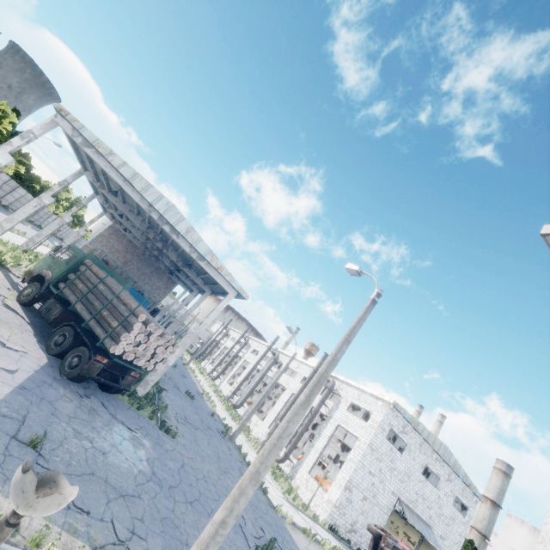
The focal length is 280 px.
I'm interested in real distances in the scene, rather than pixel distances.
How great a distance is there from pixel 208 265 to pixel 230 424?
65.0 feet

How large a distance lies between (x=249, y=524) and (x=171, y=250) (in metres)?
18.5

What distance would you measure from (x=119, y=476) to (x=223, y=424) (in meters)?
19.7

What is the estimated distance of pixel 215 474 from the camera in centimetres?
1377

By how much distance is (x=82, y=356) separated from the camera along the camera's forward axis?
425 inches

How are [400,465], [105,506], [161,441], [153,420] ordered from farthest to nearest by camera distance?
1. [400,465]
2. [153,420]
3. [161,441]
4. [105,506]

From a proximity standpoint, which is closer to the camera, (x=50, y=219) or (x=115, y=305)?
(x=115, y=305)

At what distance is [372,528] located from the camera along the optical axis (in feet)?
59.5

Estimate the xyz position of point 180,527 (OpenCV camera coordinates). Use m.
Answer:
(-2.82, 7.50, 8.17)

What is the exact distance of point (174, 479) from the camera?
10273mm

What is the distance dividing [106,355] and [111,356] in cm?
62

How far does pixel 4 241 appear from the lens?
2144 centimetres

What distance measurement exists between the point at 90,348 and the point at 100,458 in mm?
4296

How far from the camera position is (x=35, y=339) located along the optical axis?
11.5m

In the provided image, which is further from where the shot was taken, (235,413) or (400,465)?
(235,413)

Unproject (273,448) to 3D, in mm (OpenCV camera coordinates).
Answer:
(-32, 4275, 6789)

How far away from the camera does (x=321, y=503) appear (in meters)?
22.6

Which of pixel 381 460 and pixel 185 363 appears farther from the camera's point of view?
pixel 185 363

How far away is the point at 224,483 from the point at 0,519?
15.5 m

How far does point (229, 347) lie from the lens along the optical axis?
60.8 meters

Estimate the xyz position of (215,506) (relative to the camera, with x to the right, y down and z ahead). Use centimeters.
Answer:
(-237, 920, 1092)

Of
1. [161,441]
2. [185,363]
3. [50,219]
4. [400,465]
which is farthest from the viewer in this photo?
[50,219]

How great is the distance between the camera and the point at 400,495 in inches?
990
